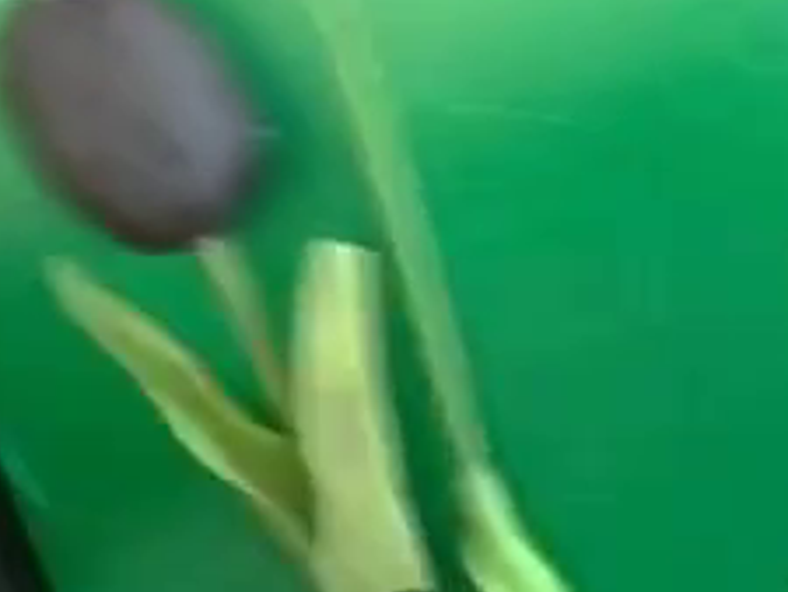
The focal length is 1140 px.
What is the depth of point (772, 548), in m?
0.219
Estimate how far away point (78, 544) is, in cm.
23.6
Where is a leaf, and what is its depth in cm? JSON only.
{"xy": [243, 453], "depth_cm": 21.6}
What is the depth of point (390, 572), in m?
0.220
